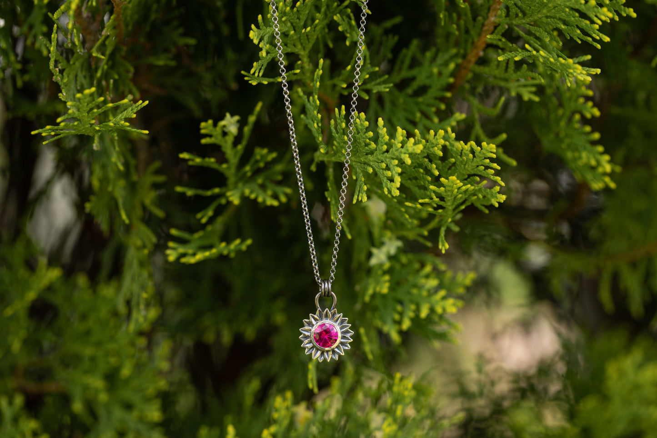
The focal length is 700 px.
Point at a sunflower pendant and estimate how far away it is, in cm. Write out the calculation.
Pixel: (326, 335)
Opposite edges: (311, 354), (341, 313)
Apparent size = sqrt((341 - 311)^2 + (354 - 313)^2) = 51 px
Physical size: about 1.6 cm
Depth = focal length * physical size / apparent size = 700 * 1.6 / 51 = 22.0 cm
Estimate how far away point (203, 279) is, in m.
0.30
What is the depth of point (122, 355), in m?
0.28
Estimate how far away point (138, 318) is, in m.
0.26
